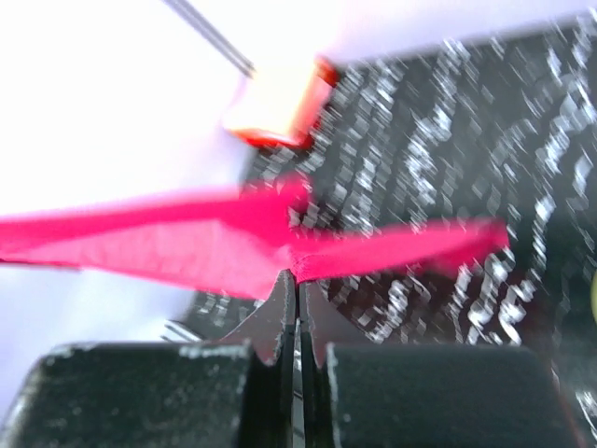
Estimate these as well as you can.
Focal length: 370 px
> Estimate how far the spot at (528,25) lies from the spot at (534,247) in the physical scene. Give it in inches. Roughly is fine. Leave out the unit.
16
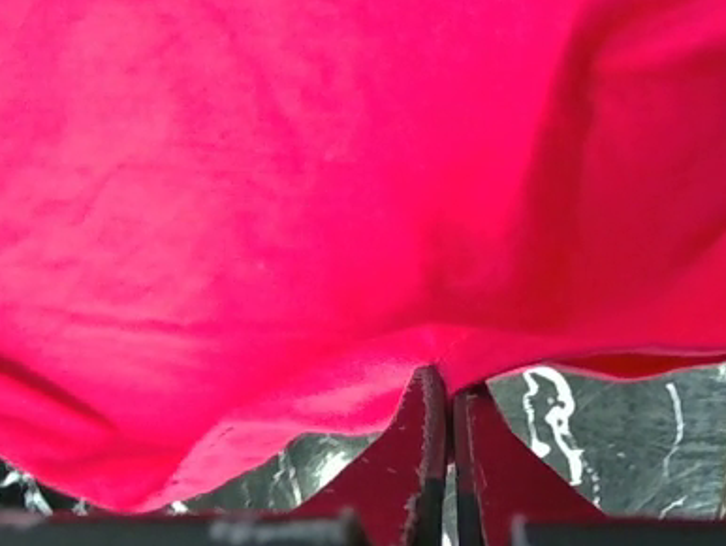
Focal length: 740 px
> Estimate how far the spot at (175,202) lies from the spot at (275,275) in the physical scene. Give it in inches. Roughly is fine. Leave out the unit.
2
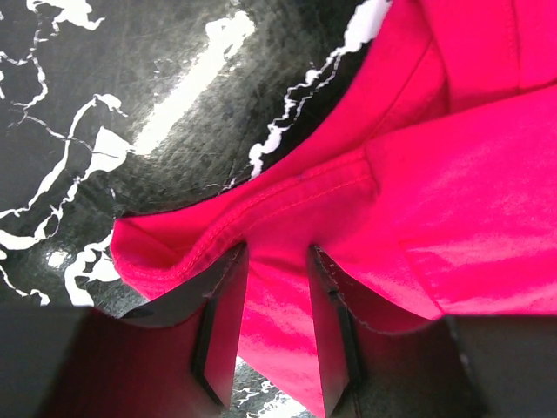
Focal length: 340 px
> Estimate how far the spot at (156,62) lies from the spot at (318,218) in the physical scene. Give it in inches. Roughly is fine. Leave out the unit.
3
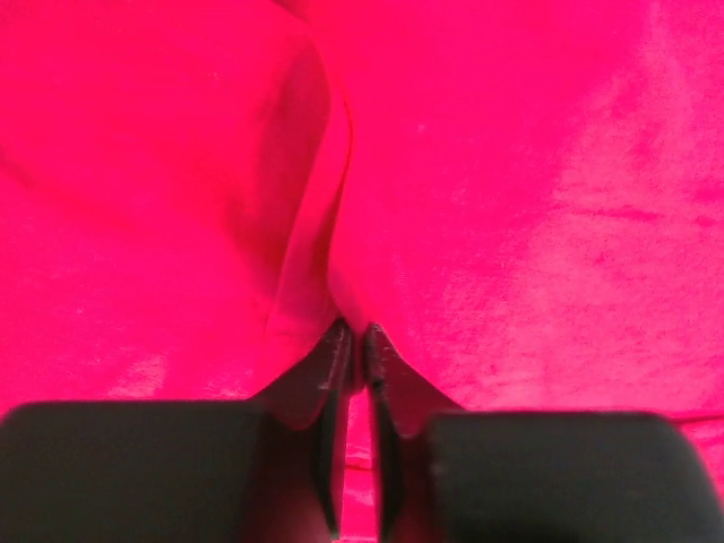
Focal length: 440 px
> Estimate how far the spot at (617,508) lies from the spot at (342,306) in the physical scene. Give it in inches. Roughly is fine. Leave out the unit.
5
